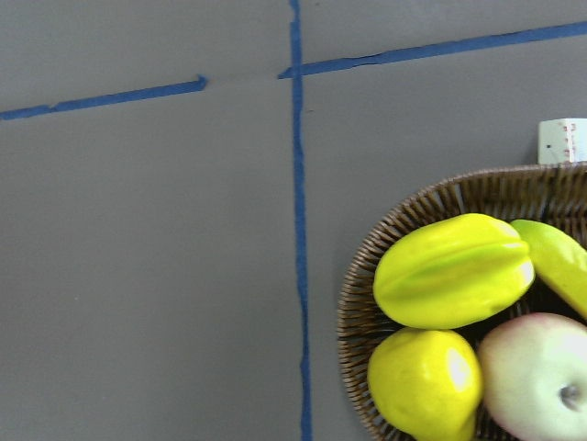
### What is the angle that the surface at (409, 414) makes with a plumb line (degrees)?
around 66°

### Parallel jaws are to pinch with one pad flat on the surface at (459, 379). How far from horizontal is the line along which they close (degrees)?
around 57°

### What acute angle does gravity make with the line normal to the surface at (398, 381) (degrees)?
around 15°

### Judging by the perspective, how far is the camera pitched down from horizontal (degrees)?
around 75°

